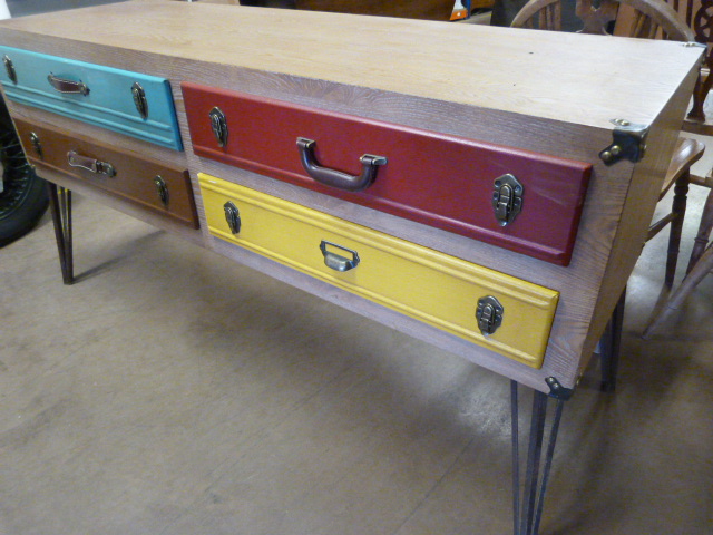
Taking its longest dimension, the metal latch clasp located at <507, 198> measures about 0.07 m.
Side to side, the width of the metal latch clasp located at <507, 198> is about 0.04 m.
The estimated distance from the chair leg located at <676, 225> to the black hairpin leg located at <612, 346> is 0.53 m.
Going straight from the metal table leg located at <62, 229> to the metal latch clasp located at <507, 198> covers 1.54 m.
